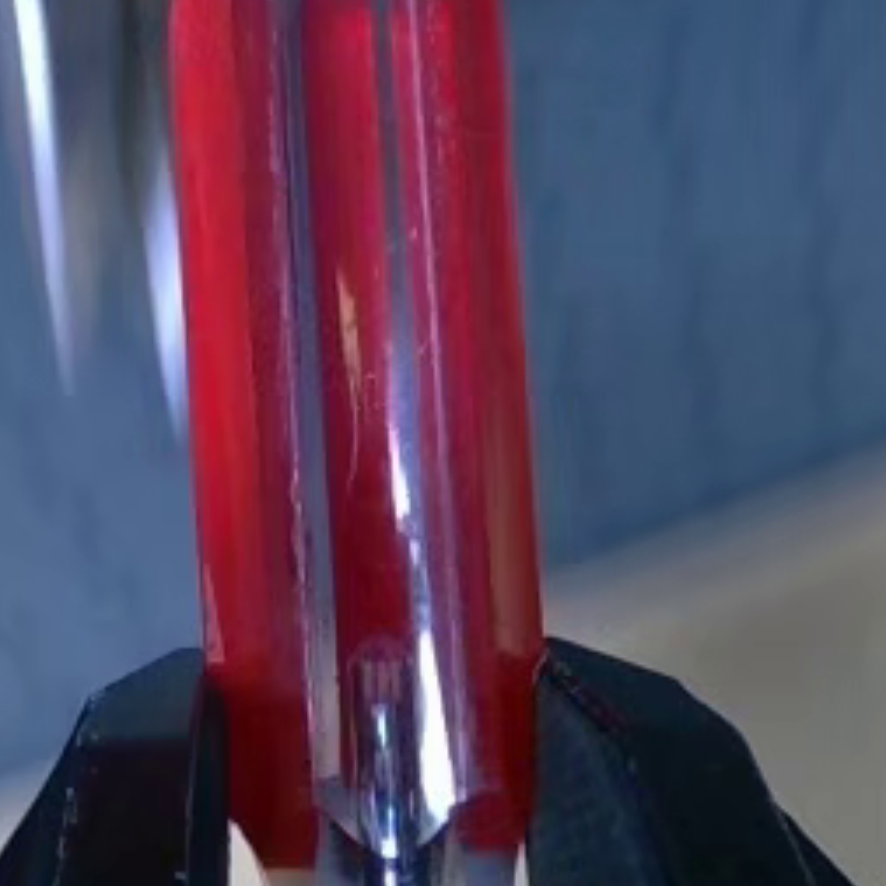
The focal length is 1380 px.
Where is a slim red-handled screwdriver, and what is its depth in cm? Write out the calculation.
Position in the image: (341, 92)
Edges: (208, 646), (536, 626)
Size in the image = √((536 - 208)² + (646 - 626)²) = 329 px
Physical size ≈ 2.2 cm
Depth = focal length · physical size / size in the image = 1380 · 2.2 / 329 = 9.2 cm
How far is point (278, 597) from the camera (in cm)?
9.2
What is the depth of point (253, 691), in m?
0.093
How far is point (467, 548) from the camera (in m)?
0.090
